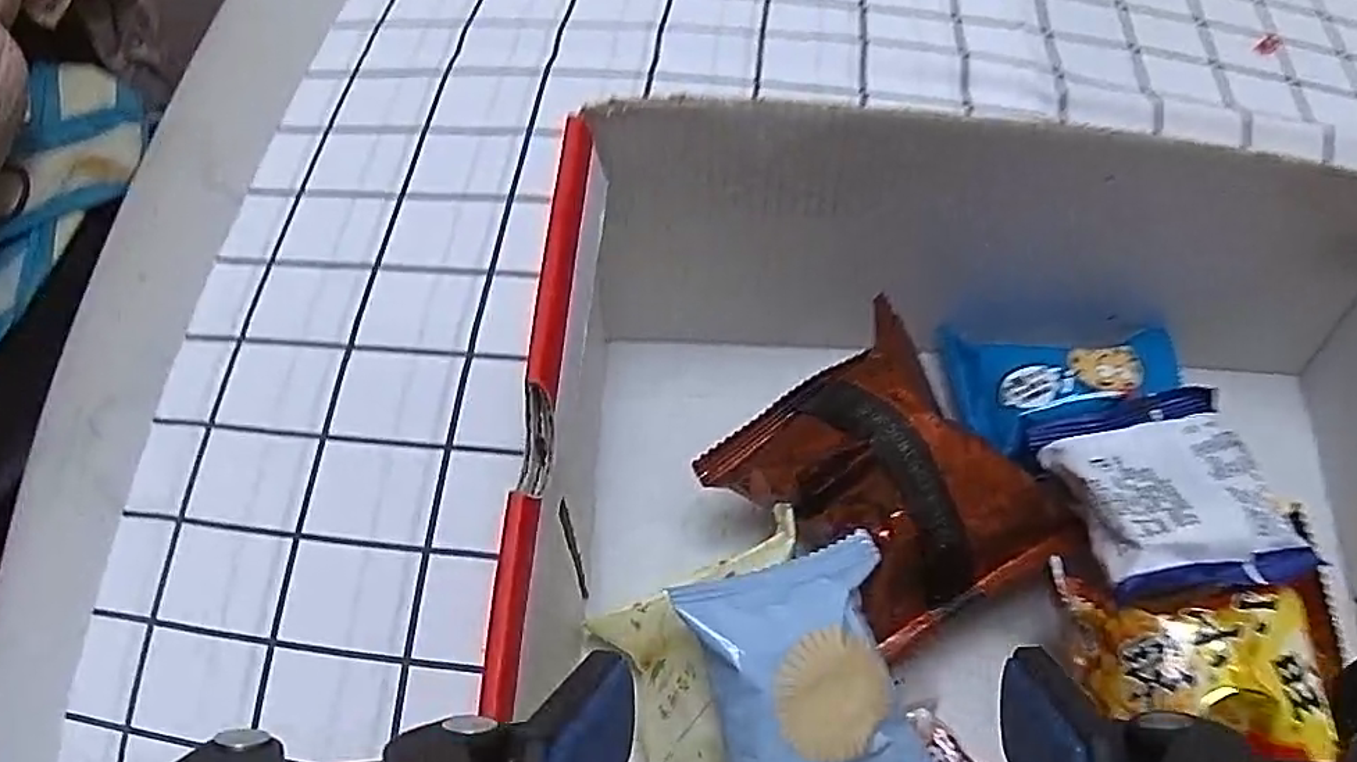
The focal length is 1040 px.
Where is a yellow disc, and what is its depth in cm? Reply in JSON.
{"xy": [814, 708], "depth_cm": 25.5}
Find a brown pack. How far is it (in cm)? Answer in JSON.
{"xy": [900, 486], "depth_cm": 28.2}
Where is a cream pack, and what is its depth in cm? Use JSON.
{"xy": [671, 723], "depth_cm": 26.9}
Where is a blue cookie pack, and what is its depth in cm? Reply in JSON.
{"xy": [1066, 374], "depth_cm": 32.9}
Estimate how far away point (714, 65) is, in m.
0.447
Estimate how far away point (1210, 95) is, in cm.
48.1
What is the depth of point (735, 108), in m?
0.281
